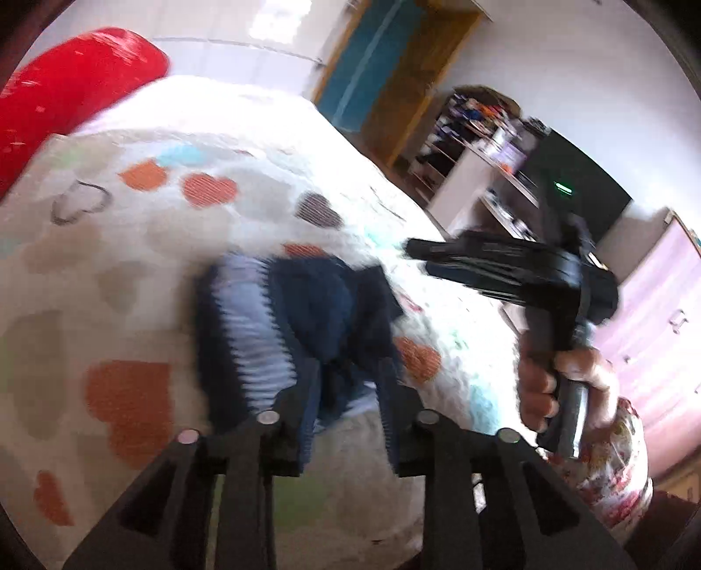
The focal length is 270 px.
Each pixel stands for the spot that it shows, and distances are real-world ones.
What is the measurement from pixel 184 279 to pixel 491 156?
2.098m

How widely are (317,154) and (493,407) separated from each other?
605mm

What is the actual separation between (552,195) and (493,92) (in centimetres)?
229.0

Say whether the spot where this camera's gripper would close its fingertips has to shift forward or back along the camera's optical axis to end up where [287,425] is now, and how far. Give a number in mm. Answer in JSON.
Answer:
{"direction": "back", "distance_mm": 52}

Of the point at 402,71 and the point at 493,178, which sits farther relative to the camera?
the point at 402,71

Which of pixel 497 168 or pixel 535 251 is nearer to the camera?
pixel 535 251

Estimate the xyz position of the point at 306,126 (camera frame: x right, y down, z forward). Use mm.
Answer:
(-135, -547, 743)

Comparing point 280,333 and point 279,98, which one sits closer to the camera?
point 280,333

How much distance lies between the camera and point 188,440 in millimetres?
62

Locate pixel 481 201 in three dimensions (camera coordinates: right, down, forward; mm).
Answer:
(859, -608, 1514)

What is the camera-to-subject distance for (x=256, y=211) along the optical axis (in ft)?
1.129

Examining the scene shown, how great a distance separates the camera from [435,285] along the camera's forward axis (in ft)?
1.299

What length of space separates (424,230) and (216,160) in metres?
0.401

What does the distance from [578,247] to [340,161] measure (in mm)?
556

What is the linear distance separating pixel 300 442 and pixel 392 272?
1.059 feet

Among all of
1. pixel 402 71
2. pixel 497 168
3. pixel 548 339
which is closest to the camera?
pixel 548 339

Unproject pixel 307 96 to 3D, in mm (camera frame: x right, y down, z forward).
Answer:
(-408, -1998, 2156)

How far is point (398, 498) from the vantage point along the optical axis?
7.04 inches

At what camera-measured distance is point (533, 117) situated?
1356 mm

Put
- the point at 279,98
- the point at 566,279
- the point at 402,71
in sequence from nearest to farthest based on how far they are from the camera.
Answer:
the point at 566,279
the point at 279,98
the point at 402,71

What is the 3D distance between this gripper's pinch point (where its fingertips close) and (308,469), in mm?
107

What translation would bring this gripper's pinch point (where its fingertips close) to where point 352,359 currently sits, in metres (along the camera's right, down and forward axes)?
(0.003, 0.019, 0.092)

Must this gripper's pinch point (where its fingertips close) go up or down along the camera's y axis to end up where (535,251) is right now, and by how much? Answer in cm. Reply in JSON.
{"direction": "up", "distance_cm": 6.1}

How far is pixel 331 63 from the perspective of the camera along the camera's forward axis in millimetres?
1936

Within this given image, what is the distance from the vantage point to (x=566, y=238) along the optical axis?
0.137 meters

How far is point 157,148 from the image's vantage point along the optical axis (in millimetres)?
348

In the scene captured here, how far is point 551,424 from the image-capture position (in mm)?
138
